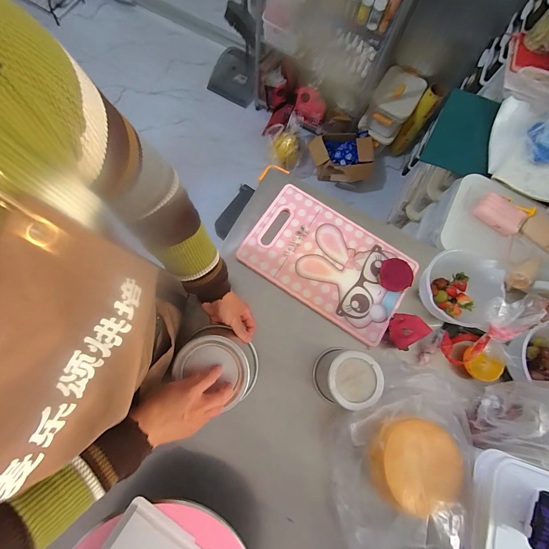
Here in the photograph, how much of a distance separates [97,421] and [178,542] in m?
0.26

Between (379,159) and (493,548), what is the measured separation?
5.144 ft

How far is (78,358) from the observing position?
27.5 centimetres

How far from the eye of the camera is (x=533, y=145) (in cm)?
77.2

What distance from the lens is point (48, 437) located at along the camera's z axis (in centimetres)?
25.4

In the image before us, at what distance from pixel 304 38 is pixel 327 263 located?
968 mm

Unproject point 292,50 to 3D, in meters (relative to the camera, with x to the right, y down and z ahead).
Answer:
(0.070, -0.893, 1.177)

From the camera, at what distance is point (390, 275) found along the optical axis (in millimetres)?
646

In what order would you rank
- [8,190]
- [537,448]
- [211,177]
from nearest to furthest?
[8,190], [537,448], [211,177]

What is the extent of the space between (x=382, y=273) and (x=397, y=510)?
41.4 cm

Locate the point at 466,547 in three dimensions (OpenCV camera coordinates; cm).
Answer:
(29.1, 41.4, 44.7)

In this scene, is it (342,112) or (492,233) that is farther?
(342,112)

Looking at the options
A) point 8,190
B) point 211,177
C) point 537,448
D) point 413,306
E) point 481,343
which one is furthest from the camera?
point 211,177

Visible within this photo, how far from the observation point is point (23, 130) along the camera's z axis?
0.676 feet

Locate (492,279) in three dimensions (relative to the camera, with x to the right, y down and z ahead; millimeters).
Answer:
(446, 11, 605)

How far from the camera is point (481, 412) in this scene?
539 millimetres

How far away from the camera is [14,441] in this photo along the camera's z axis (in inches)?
9.01

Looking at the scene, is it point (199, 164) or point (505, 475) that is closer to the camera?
point (505, 475)

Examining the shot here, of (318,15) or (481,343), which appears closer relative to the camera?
(481,343)

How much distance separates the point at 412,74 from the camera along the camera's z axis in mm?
1372

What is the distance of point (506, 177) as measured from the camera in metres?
0.76

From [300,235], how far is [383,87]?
44.38 inches

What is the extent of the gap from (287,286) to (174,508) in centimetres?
41.2
